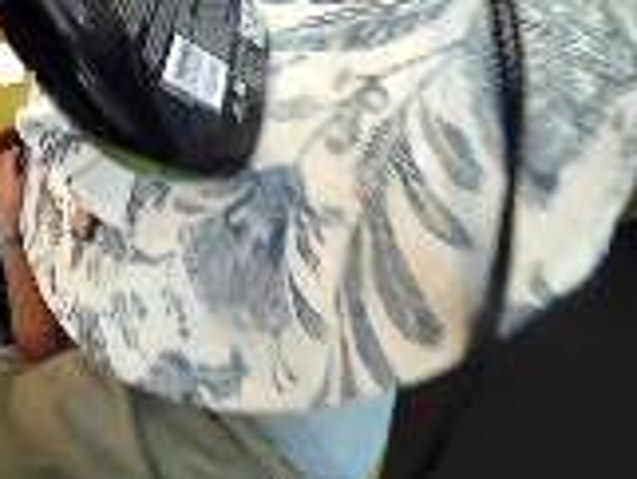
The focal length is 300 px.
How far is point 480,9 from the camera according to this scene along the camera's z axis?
10.1 centimetres

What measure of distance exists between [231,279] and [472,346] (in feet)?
0.361

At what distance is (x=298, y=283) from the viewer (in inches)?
5.39

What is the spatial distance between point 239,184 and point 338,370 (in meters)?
0.100

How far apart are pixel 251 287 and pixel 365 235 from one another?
6.0 cm

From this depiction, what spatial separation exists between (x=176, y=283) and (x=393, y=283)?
0.118 meters

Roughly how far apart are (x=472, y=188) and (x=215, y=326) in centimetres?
13.5

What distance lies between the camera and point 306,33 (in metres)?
0.137

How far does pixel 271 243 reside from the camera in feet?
0.468

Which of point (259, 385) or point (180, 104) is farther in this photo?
point (259, 385)

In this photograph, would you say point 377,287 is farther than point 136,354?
No

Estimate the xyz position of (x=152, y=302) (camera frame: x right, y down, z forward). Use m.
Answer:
(-0.099, 0.045, 0.172)

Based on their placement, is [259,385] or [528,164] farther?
[259,385]

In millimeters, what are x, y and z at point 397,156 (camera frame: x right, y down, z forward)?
(33, -33, 120)

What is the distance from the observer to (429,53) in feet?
0.368

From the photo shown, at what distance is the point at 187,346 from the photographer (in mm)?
160

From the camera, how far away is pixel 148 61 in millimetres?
83

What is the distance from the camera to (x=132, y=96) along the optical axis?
0.084 metres

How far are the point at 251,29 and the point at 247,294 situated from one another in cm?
13.7

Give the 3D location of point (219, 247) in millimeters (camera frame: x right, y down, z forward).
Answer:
(-51, 6, 154)

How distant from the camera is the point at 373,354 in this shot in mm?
123
